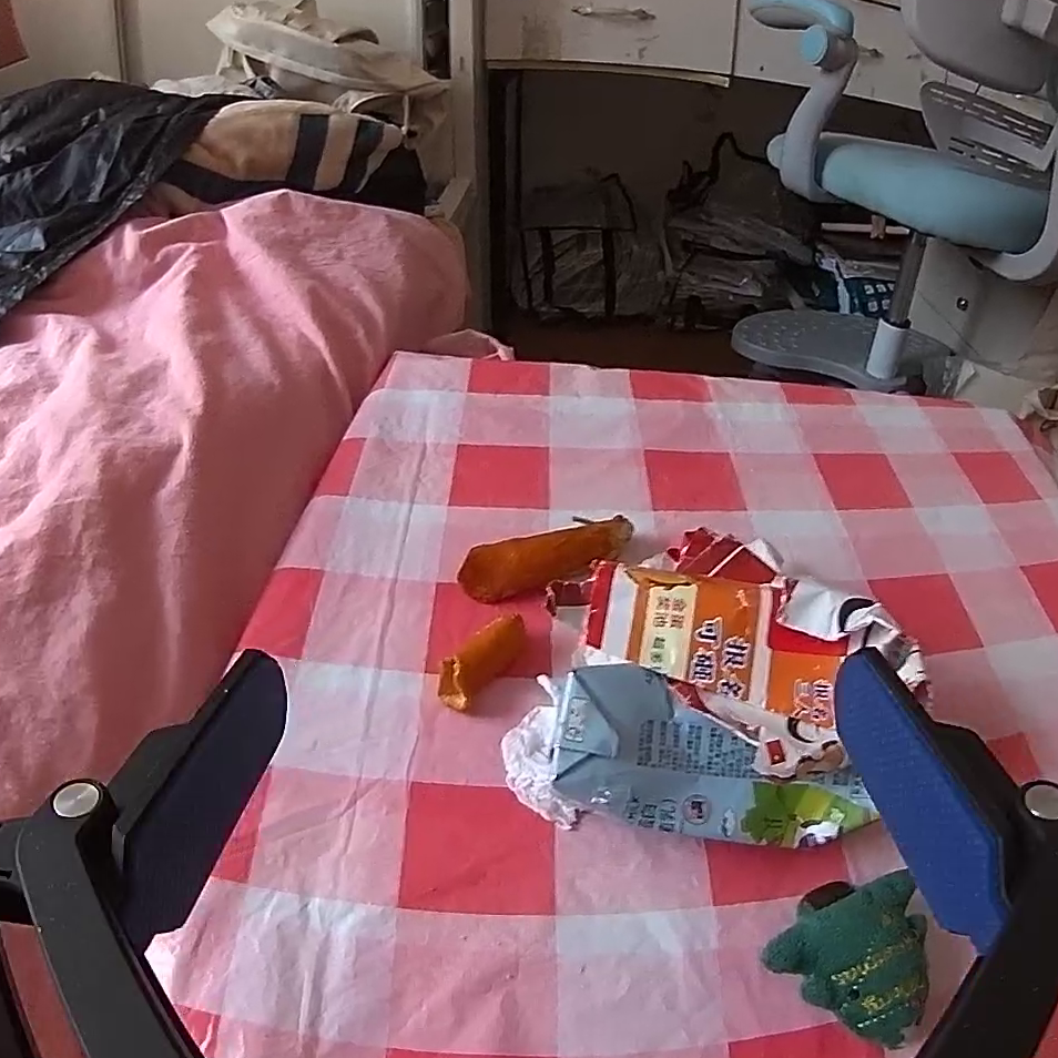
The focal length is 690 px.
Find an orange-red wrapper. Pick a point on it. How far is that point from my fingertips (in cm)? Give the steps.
Where the fingertips would meet: at (554, 643), depth ~ 13.1 cm
Orange-red wrapper: at (489, 652), depth ~ 28.1 cm
Ahead = object depth - fingertip depth = 28.1 - 13.1 = 15.0 cm
Right of the fingertips ~ -2.8 cm
Down from the fingertips ~ 4.4 cm
Straight-line distance = sqrt(ahead**2 + right**2 + down**2) = sqrt(15.0**2 + (-2.8)**2 + 4.4**2) = 15.9 cm
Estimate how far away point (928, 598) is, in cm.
32.7
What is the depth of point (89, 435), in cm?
31.5
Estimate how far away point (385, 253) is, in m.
0.567
